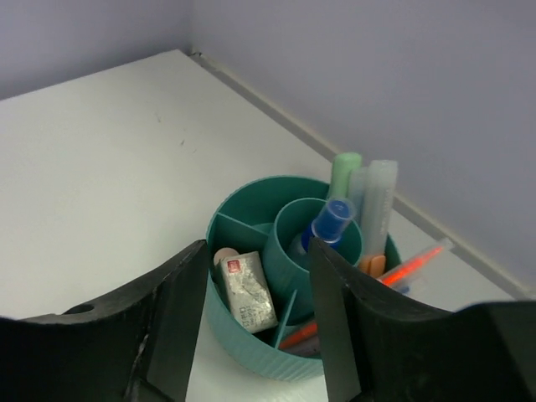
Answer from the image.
what's the side-to-side gap from the fingers to the blue-capped bottle
(a) right: 4.1 cm
(b) left: 4.1 cm
=> a
What's the distance from my viewpoint to the blue-capped bottle?
(a) 20.2 cm
(b) 42.0 cm
=> a
